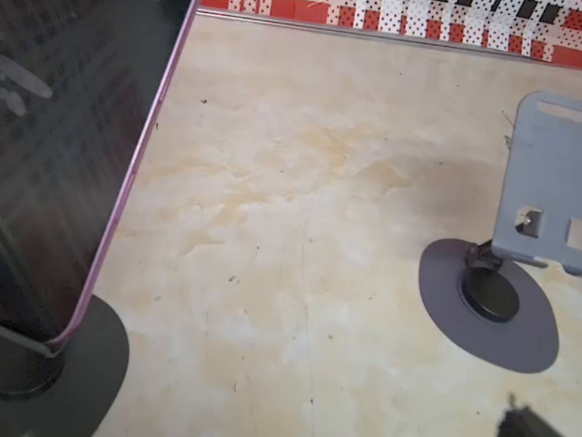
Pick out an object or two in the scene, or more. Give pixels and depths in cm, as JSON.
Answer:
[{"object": "purple-edged phone", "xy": [51, 110], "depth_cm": 16.6}]

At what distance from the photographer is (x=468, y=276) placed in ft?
1.056

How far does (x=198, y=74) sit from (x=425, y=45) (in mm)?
307

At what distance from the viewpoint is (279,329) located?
0.886 feet

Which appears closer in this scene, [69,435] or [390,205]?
[69,435]

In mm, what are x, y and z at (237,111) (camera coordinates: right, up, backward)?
(-41, 77, -380)

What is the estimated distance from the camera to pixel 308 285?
0.293m

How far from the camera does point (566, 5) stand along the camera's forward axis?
1.998 ft

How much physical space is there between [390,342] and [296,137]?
158 millimetres

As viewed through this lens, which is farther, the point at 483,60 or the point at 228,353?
the point at 483,60

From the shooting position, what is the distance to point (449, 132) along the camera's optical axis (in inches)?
17.16

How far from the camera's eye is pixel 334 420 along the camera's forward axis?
0.248m

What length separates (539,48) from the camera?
643mm

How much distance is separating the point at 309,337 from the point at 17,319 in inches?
5.81

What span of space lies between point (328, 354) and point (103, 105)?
0.163 m

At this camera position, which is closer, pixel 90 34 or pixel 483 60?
pixel 90 34

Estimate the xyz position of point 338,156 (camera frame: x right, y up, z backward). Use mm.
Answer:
(34, 44, -376)

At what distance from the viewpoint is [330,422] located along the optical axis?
0.247 m
